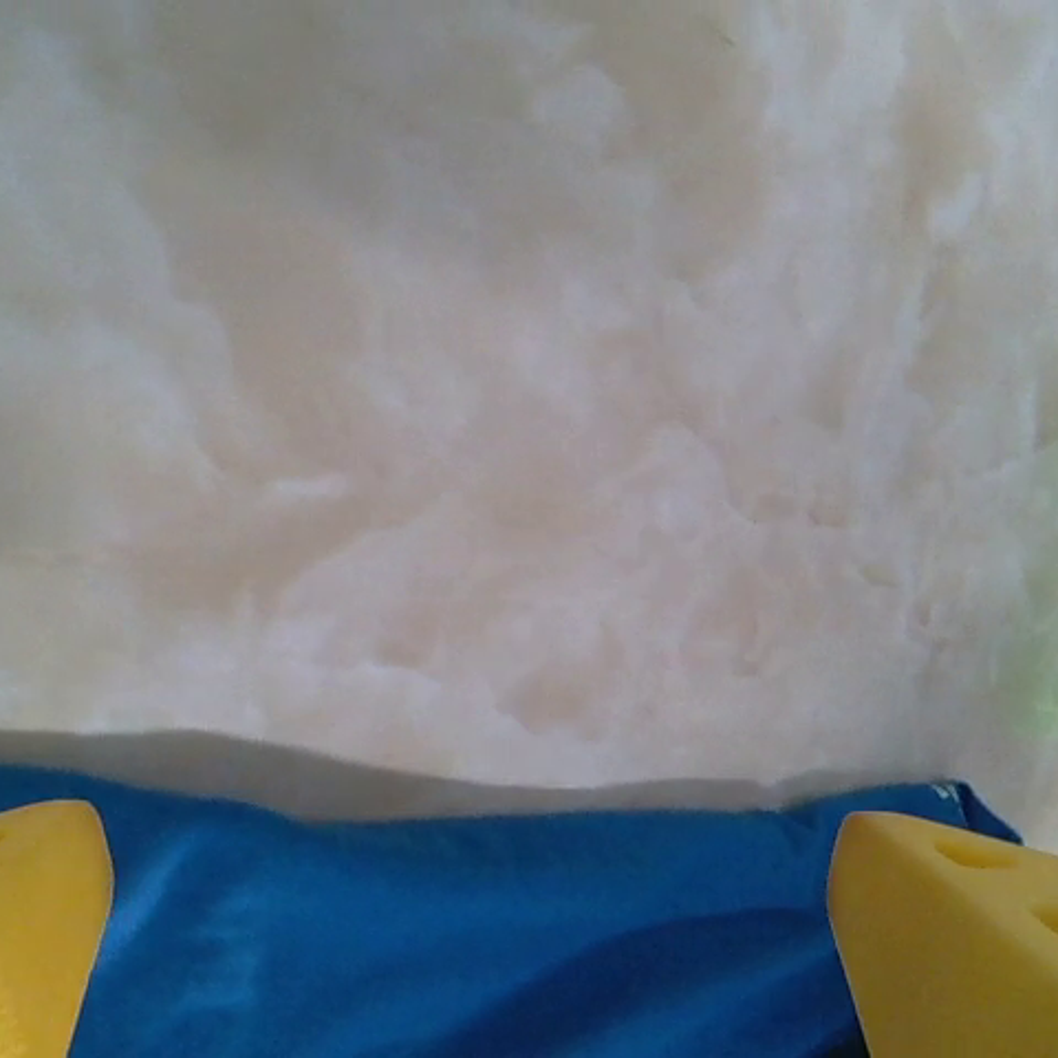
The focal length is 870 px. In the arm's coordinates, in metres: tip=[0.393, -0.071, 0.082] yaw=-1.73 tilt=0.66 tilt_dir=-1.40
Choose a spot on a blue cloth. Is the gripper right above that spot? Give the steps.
Blue cloth: pixel (591, 935)
Where the gripper would land: (236, 658)
Offset right in the image ≈ 0.079 m
Offset up in the image ≈ -0.087 m
Image right, in the arm's axes = (cos(yaw), sin(yaw)) = (cos(-1.73), sin(-1.73)) = (-0.159, -0.987)
Image up, in the arm's axes = (-sin(yaw), cos(yaw)) = (0.987, -0.159)
Move = offset right * image right + offset up * image up = 0.079 * (-0.159, -0.987) + (-0.087) * (0.987, -0.159) = (-0.098, -0.064) m
New position = tip + move = (0.393, -0.071) + (-0.098, -0.064) = (0.295, -0.135) m
Length of the move = sqrt((-0.098)^2 + (-0.064)^2) = 0.117 m
Lined up (within 0.02 m)? 0.117 >= 0.02, so no
